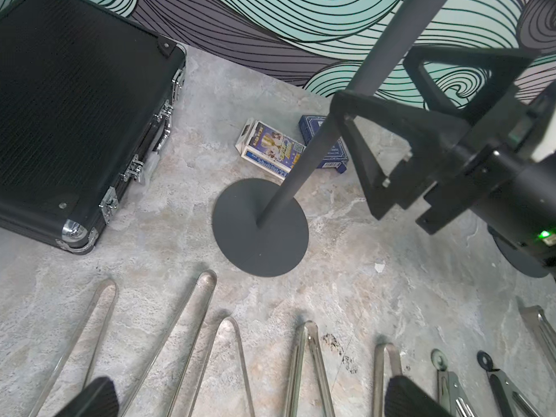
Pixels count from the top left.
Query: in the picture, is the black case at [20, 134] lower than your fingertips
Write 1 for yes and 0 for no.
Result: 0
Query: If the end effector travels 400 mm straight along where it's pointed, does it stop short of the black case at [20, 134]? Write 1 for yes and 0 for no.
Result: 0
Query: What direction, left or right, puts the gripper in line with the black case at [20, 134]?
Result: left
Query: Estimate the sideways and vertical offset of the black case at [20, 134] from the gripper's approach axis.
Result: left 244 mm, then up 37 mm
